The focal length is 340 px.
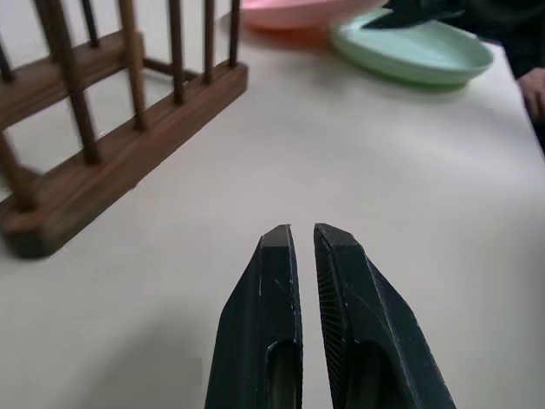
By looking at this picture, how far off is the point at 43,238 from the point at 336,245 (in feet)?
0.432

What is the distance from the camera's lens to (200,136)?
0.764ft

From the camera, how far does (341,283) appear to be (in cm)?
7.0

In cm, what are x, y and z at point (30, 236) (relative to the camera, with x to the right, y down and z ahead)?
(-10.3, 1.3, 14.3)

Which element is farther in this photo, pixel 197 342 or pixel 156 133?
pixel 156 133

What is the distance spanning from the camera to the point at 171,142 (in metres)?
0.211

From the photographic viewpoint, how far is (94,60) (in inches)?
10.18

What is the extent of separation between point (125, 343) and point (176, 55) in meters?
0.164

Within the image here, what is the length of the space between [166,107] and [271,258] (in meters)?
0.178

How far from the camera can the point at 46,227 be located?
0.478 feet

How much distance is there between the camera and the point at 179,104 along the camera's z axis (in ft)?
0.745

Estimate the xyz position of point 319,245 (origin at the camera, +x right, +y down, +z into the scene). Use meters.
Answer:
(0.012, 0.011, 0.090)

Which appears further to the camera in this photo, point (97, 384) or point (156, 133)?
point (156, 133)

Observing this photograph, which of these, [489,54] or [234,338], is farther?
[489,54]

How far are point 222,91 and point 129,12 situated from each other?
9.4cm

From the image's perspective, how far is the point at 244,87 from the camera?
28.6cm

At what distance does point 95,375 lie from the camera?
0.384 feet
